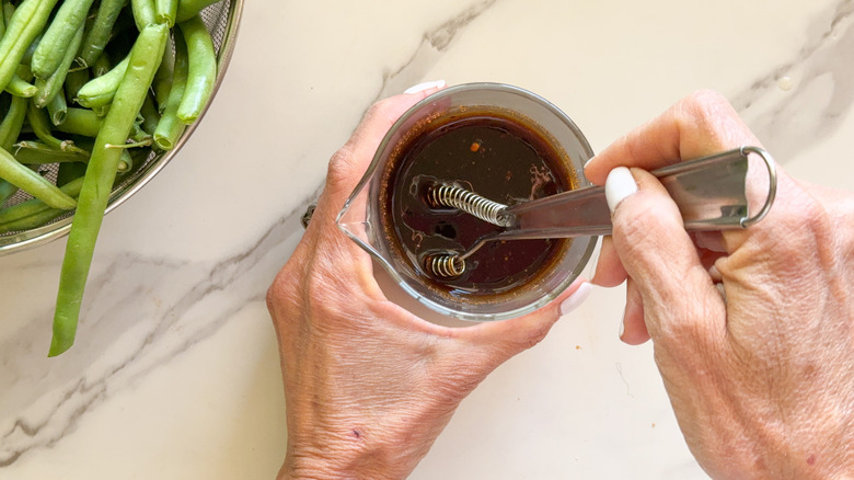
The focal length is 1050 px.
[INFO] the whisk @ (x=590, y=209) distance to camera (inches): 14.3
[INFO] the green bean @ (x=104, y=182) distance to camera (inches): 16.6
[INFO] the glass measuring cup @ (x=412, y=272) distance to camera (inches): 17.3
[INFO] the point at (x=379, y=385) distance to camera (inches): 17.8
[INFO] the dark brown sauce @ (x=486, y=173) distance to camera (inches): 17.1
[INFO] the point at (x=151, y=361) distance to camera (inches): 19.6
